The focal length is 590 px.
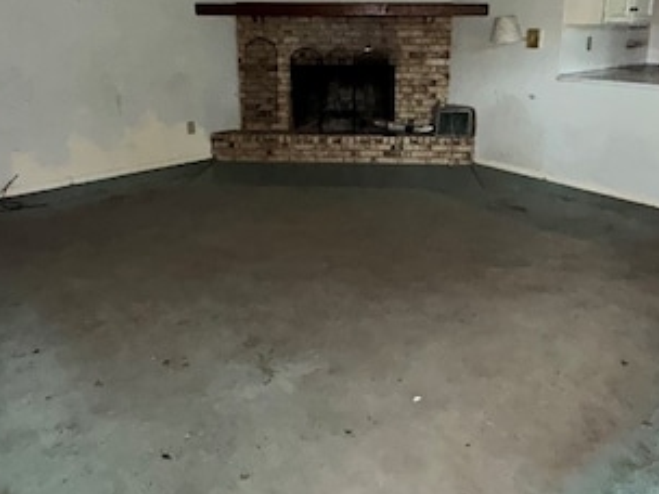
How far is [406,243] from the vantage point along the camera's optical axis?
353cm

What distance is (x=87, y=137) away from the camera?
15.4ft

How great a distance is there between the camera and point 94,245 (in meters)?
3.58

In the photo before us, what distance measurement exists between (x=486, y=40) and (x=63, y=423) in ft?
13.7

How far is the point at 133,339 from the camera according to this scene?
8.70ft

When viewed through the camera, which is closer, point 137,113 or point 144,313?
point 144,313

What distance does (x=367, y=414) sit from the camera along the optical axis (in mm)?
2180

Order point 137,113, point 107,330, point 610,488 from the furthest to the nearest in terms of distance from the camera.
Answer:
point 137,113 > point 107,330 > point 610,488

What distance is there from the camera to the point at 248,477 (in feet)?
6.39

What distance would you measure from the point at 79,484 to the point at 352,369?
991 mm

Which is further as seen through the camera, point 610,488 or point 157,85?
point 157,85

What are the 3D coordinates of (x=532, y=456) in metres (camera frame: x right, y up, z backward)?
(0.65, -0.64, -1.97)

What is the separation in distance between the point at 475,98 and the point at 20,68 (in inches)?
144

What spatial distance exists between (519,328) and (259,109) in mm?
3598

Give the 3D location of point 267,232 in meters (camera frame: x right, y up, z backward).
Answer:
(-0.38, 0.12, -3.74)

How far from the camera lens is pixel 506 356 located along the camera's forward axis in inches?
96.7

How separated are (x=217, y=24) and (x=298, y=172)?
1.54m

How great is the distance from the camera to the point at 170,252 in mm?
3484

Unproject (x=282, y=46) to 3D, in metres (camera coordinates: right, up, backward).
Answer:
(-0.43, 1.88, -5.22)

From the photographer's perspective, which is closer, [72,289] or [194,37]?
[72,289]

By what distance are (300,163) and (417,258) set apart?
2254mm

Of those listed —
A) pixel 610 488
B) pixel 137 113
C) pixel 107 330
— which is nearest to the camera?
pixel 610 488

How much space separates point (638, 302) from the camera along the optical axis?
2821mm
